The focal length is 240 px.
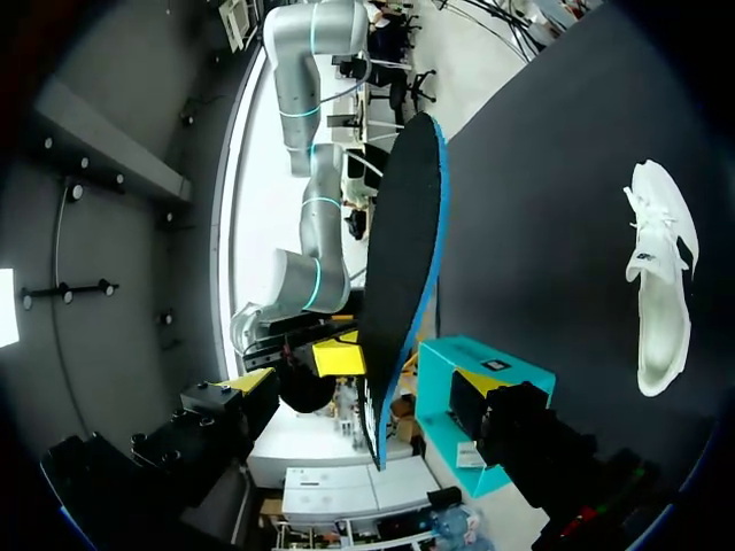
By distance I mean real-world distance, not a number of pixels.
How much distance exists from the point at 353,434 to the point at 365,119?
424.4 centimetres

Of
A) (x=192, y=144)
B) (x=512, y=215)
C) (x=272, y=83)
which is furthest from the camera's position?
(x=272, y=83)

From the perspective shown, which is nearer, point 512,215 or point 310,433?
point 512,215

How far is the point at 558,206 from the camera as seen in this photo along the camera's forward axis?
0.342m

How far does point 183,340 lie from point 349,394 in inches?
96.11

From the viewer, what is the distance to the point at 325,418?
322.1cm

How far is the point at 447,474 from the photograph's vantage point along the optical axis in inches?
78.09

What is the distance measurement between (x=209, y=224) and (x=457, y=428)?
322.3 centimetres

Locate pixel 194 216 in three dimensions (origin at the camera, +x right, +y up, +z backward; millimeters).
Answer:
(-2212, 848, -2503)

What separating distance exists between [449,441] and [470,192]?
750 mm

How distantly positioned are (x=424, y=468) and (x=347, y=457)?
1048 millimetres

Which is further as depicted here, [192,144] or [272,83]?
[272,83]

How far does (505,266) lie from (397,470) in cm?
316.5

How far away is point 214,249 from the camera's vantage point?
2.551m

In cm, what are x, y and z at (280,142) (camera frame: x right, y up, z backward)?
(-125.0, 205.9, -302.1)

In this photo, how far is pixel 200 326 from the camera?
2.591 metres

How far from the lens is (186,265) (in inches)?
98.67

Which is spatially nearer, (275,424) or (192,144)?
(192,144)

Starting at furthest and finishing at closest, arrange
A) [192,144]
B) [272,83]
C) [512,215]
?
[272,83] > [192,144] > [512,215]

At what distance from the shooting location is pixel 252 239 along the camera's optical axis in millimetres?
3033

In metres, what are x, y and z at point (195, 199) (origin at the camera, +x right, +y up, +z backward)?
(-2.225, 1.086, -2.489)

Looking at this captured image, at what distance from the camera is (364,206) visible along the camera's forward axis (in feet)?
8.519

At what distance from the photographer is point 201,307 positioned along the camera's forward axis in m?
2.593
